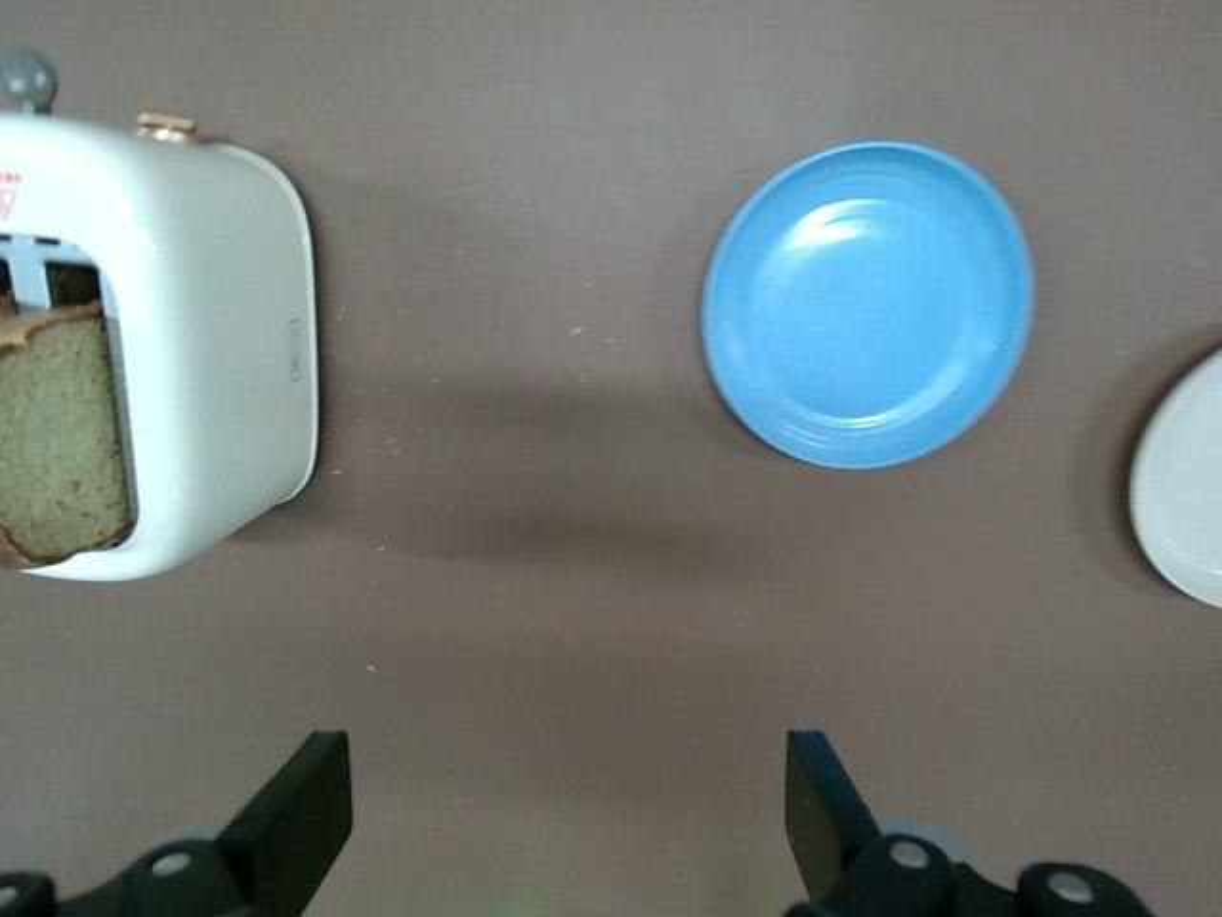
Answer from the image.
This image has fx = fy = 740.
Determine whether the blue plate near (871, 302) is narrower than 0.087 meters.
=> no
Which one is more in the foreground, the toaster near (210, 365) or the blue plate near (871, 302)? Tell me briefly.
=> The closer one is the toaster.
